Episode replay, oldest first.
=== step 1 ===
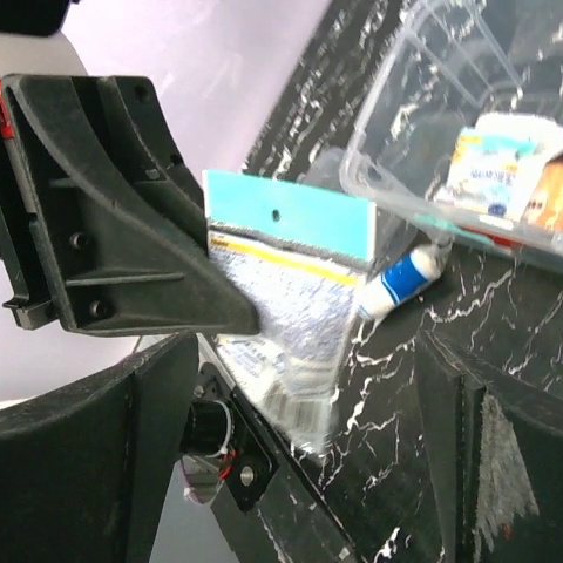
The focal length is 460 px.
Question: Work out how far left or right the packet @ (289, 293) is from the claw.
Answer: left: 0.6 centimetres

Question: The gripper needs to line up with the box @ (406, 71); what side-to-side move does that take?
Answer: right: 7.2 centimetres

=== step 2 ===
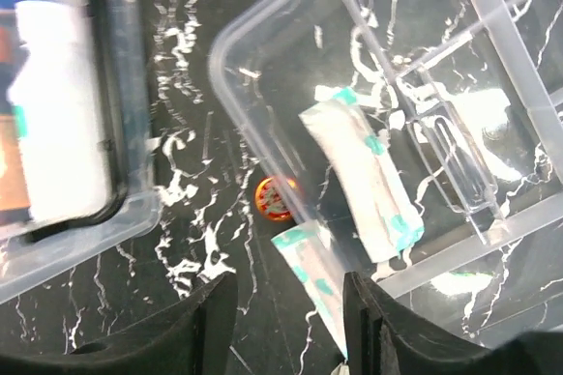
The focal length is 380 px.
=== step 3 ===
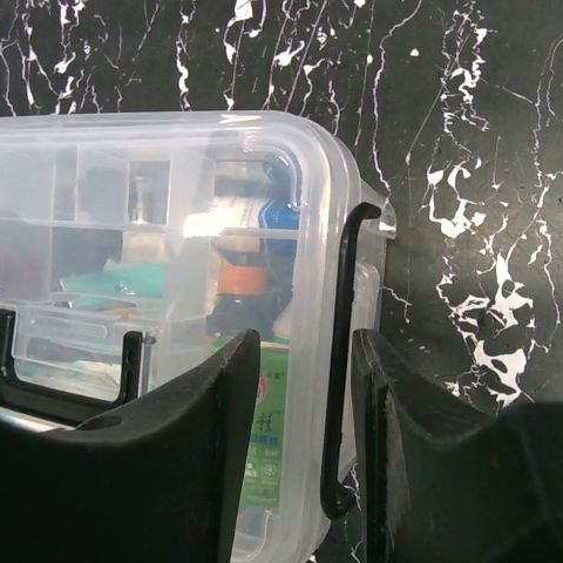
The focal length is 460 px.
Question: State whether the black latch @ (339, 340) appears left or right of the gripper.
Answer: right

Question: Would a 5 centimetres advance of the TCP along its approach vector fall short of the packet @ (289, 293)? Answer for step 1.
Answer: no

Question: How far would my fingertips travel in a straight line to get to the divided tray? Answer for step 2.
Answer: 13.9 centimetres

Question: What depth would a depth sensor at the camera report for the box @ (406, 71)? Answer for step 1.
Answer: 35.6 centimetres

